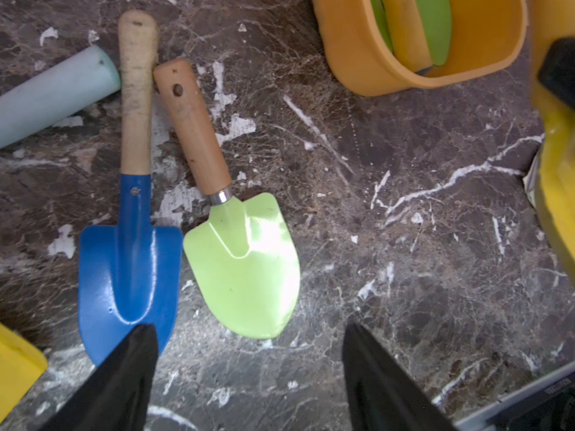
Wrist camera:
gripper lateral delta to the lime shovel at (242, 257): 0.4cm to the left
the blue shovel at (131, 253) offset left or right of the jaws: 7.3cm to the left
remaining gripper advance to the blue shovel at (131, 253): 8.1cm
